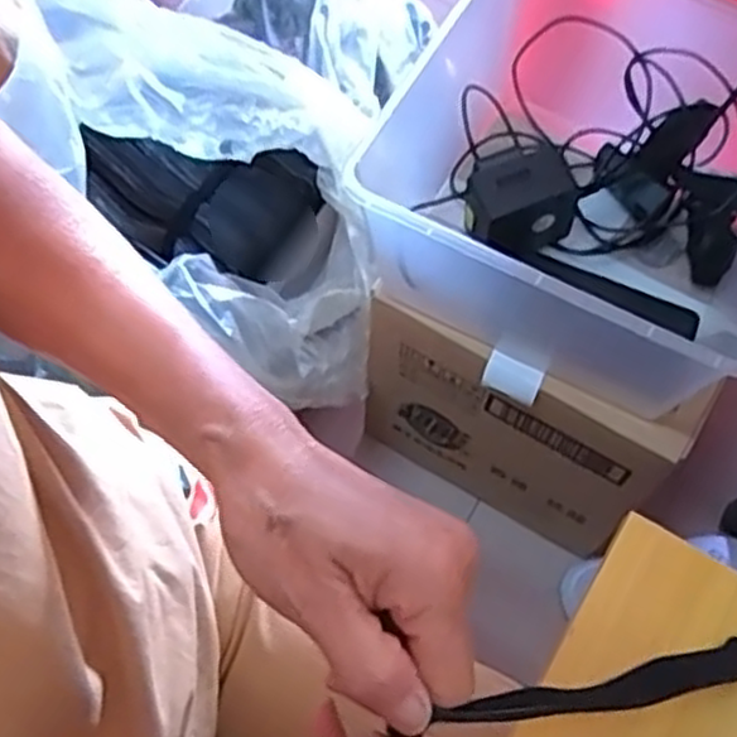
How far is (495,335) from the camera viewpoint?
676 millimetres

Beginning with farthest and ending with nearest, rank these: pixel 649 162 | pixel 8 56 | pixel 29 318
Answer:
pixel 649 162 > pixel 29 318 > pixel 8 56

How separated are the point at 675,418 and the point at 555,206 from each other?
186 mm

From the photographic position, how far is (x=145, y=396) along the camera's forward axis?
1.029 ft

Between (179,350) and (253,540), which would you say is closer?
(253,540)

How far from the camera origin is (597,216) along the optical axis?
74.1 cm

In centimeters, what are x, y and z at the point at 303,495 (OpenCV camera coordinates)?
(-2.0, 3.9, 26.6)

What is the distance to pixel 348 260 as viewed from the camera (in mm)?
845

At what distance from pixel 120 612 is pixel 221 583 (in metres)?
0.11

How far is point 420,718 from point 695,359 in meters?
0.36

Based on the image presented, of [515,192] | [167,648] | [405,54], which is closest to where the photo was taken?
[167,648]

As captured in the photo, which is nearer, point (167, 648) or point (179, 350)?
point (179, 350)

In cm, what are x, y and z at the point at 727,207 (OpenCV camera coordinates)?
(30.1, -13.4, 72.2)

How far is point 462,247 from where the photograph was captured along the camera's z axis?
559mm

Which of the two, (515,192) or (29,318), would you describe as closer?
(29,318)

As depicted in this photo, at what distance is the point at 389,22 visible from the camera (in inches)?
34.43

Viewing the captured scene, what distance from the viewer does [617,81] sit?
73.8cm

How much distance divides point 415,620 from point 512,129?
2.031 feet

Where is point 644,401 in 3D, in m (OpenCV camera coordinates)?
(0.213, 0.026, 0.658)

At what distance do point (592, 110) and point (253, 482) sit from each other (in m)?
0.61

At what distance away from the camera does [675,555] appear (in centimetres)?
39.3

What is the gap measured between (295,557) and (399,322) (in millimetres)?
483

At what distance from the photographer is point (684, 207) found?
72.6cm
